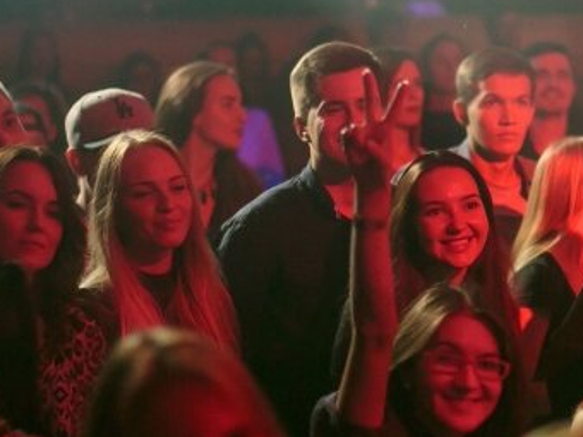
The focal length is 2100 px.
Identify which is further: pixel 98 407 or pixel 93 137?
pixel 93 137

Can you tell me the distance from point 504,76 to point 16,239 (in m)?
2.71

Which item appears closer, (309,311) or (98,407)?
(98,407)

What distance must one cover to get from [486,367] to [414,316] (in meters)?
0.22

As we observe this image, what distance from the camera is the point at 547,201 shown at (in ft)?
20.9

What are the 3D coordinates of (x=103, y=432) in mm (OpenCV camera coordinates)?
(-258, 296, 2927)

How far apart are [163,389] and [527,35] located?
36.0ft

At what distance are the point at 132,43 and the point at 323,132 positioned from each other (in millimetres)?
7182

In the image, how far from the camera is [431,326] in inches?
182

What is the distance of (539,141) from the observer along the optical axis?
922cm

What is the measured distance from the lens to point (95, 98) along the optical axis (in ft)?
22.5

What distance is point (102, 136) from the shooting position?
6746 millimetres

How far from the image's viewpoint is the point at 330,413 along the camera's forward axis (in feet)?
14.9

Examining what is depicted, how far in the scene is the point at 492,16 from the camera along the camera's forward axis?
1292cm

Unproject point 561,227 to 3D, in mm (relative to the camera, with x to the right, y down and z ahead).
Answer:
(818, 26, 6339)

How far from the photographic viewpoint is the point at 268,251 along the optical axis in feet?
18.8

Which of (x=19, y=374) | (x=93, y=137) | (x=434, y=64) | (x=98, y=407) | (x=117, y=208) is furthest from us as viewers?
(x=434, y=64)

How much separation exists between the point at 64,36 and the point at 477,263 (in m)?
7.69

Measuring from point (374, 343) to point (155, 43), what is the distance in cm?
890

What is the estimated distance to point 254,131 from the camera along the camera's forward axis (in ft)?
32.9

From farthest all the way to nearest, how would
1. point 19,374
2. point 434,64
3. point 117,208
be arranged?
point 434,64, point 117,208, point 19,374

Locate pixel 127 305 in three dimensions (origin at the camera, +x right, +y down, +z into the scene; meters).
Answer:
(-0.39, 0.21, 5.07)

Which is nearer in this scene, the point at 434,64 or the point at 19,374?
the point at 19,374
